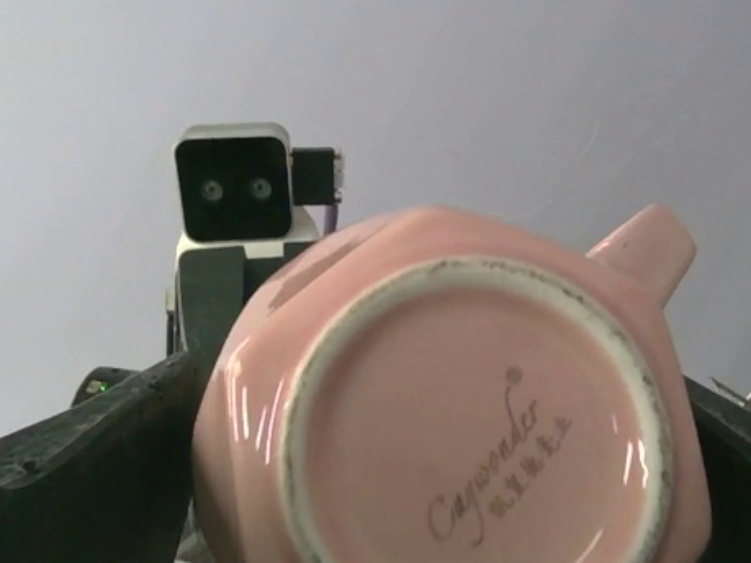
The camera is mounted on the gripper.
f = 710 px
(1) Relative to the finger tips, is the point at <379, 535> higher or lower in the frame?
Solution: lower
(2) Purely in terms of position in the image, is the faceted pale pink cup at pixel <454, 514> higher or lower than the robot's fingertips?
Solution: lower
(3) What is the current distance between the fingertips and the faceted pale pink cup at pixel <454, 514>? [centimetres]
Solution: 6.5
